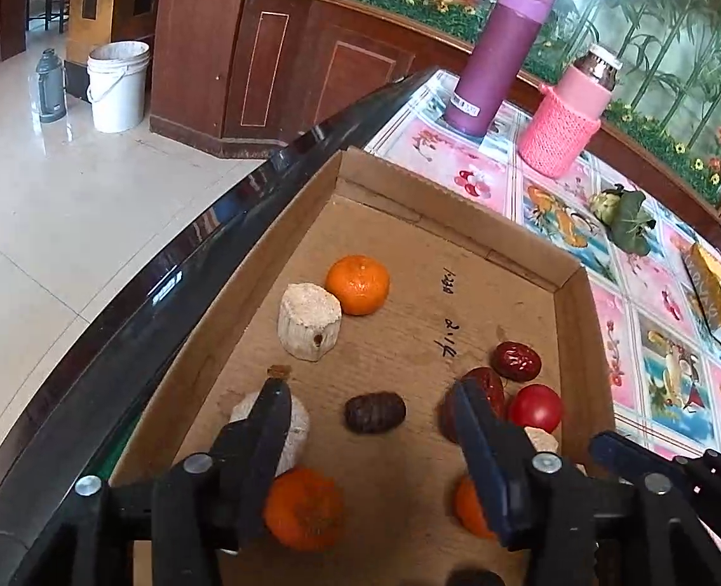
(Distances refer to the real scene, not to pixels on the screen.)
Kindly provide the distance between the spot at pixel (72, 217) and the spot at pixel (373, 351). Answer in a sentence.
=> Taking depth into account, the spot at pixel (72, 217) and the spot at pixel (373, 351) are 138.3 centimetres apart.
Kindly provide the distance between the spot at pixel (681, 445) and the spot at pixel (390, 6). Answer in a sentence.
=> Taking depth into account, the spot at pixel (681, 445) and the spot at pixel (390, 6) are 141.0 centimetres apart.
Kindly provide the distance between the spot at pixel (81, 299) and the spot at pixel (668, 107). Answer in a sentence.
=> Taking depth into account, the spot at pixel (81, 299) and the spot at pixel (668, 107) are 207.1 centimetres apart.
